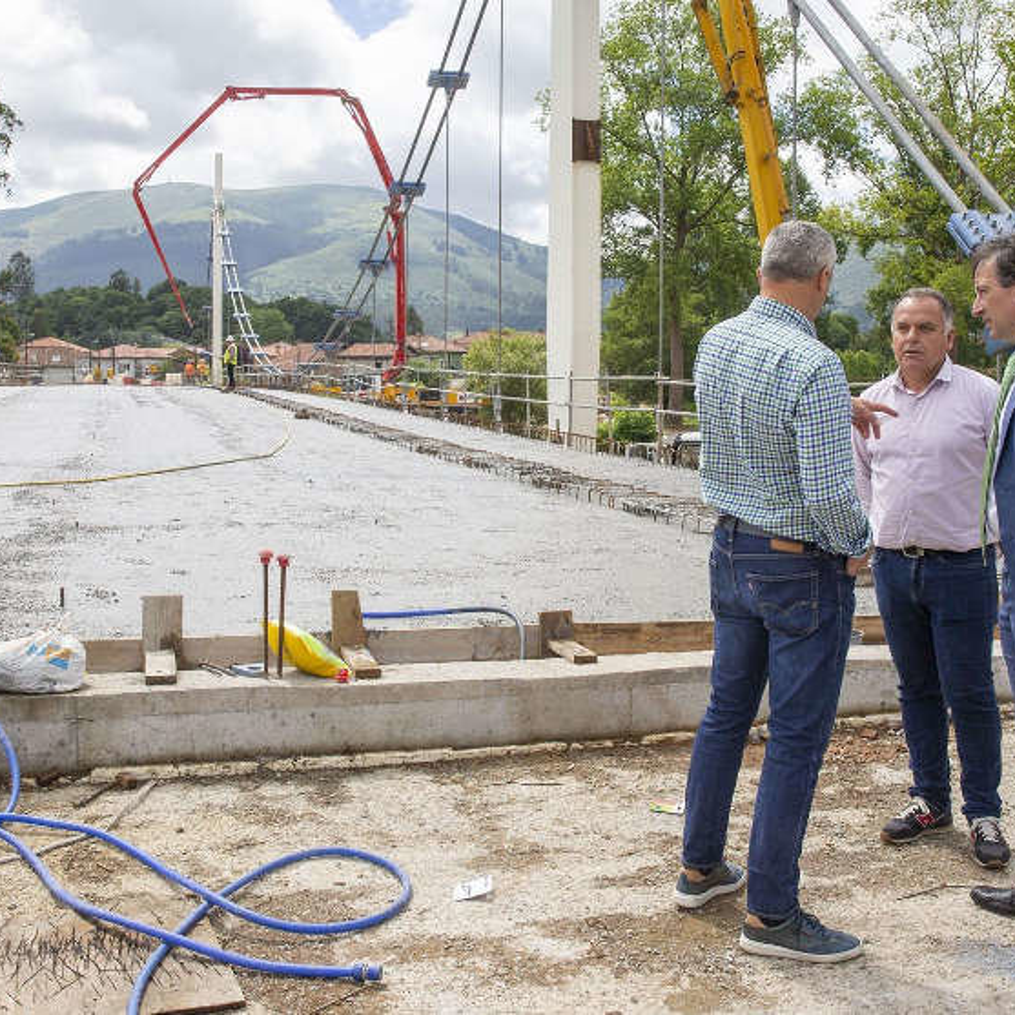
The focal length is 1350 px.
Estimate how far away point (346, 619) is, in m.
5.227
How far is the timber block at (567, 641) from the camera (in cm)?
539.5
